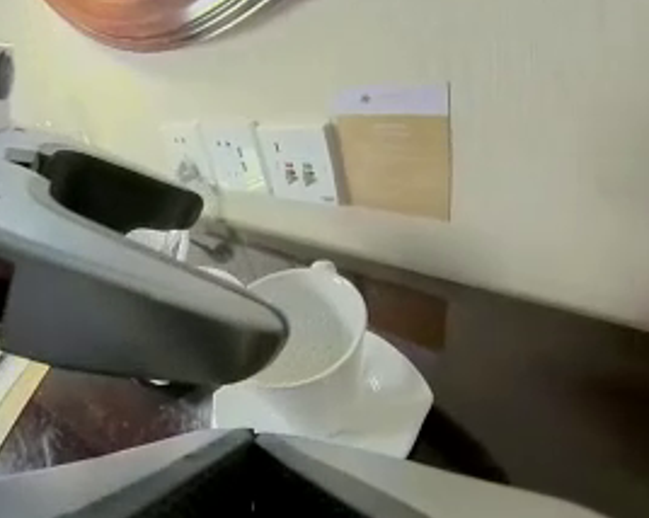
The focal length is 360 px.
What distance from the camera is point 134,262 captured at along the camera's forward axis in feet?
0.255

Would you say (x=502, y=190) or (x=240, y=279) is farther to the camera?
(x=240, y=279)

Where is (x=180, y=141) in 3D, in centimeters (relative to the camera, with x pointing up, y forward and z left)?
(16.0, 45.2, 19.2)

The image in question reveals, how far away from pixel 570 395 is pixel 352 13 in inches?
12.72

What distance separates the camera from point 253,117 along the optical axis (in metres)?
0.370

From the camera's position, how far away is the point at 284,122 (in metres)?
0.353

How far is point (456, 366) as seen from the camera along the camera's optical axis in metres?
0.278

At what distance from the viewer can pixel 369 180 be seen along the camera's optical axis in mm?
345

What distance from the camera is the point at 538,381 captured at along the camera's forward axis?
0.255m

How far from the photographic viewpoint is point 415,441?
23.7 cm

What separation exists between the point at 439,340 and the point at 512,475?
11.8cm

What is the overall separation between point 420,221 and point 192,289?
28.9 cm

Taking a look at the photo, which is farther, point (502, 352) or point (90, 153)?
point (502, 352)

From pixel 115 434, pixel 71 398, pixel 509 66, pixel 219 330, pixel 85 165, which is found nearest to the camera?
pixel 219 330

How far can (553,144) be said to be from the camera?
0.787ft

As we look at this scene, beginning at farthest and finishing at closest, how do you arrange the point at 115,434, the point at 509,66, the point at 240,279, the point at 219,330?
the point at 240,279 > the point at 115,434 > the point at 509,66 > the point at 219,330

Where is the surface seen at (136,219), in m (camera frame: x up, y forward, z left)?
(0.020, 0.165, 0.093)

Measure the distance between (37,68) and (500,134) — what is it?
0.857 meters

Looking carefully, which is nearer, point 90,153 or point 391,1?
point 90,153

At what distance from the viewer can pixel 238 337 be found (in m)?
0.091

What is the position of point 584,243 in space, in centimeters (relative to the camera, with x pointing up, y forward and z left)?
(1.1, 26.8, -20.6)

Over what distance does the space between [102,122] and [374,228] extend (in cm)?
51.8

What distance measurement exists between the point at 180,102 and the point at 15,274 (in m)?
0.424
